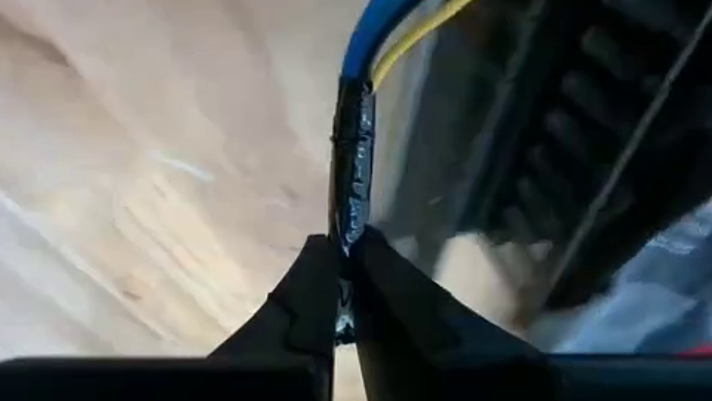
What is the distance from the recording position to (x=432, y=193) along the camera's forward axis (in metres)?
0.195

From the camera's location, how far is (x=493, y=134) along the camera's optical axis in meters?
0.181

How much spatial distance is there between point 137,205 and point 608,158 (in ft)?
0.517

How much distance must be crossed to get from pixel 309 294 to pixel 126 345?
0.178 m

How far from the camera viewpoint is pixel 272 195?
176mm

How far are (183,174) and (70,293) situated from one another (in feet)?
0.244

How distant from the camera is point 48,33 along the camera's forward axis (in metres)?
0.117

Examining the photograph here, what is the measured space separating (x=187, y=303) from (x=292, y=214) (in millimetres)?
65

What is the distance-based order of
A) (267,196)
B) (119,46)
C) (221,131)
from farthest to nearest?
1. (267,196)
2. (221,131)
3. (119,46)

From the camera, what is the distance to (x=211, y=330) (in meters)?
0.223

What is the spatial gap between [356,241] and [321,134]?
0.073m

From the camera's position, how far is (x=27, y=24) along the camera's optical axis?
11.4 cm

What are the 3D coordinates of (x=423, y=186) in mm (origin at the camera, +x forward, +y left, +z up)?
(192, -26, 6)

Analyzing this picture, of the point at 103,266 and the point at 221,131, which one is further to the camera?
the point at 103,266

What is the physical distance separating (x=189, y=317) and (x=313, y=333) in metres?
0.167

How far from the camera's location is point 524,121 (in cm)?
17.8

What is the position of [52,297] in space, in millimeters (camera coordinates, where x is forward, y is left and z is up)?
(182, 120, -39)

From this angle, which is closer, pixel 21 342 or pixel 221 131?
pixel 221 131

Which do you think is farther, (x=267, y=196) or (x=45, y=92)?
(x=267, y=196)

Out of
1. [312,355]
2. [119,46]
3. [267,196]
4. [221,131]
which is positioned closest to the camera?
[312,355]

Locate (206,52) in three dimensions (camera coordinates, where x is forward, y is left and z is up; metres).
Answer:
(0.133, 0.043, 0.042)

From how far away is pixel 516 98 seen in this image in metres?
0.170

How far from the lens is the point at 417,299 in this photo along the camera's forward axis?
0.074 metres
